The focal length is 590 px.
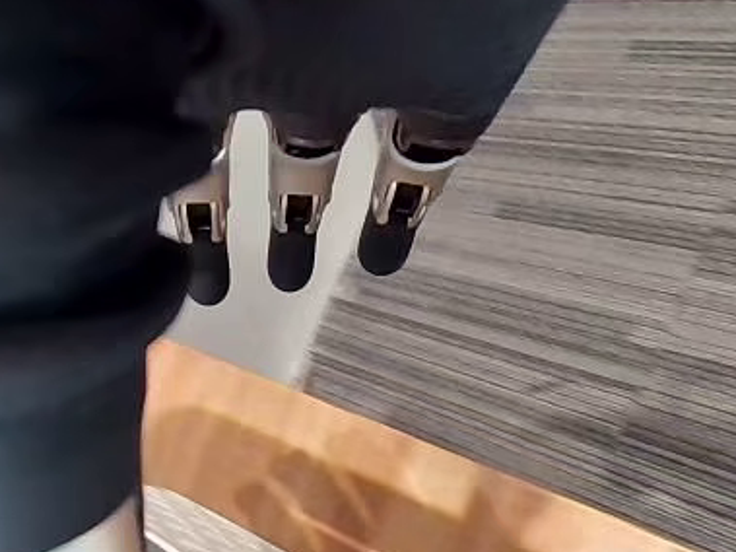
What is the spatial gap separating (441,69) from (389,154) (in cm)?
6.6

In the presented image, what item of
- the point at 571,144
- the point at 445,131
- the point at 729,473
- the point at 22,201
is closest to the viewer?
the point at 22,201

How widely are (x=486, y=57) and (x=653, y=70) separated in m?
0.698

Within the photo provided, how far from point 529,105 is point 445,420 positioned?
0.374 m

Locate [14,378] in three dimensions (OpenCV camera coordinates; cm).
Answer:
(-3.0, 0.8, 4.6)

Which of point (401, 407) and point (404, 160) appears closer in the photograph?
point (404, 160)

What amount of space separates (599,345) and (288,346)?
0.333 m

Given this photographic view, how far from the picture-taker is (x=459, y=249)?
702 mm

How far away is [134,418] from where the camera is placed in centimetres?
6.0

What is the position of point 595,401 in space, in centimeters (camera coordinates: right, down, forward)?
(21.2, 12.0, 57.6)

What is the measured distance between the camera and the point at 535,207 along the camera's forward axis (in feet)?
2.238

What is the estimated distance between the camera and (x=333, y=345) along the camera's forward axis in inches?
28.71

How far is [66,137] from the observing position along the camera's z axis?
4.4 centimetres

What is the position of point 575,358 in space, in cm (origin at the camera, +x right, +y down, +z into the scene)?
(20.0, 8.3, 59.8)

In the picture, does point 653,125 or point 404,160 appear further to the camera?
point 653,125

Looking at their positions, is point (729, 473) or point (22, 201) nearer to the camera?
point (22, 201)

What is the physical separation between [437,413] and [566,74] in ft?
1.332

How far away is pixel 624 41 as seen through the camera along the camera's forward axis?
0.712m

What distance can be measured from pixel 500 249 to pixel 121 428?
2.120ft

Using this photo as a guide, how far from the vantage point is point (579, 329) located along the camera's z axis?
0.607 metres

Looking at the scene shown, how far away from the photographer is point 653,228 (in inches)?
24.32

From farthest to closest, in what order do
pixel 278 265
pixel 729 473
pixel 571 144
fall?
pixel 571 144 → pixel 729 473 → pixel 278 265

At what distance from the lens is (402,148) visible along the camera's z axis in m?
0.127
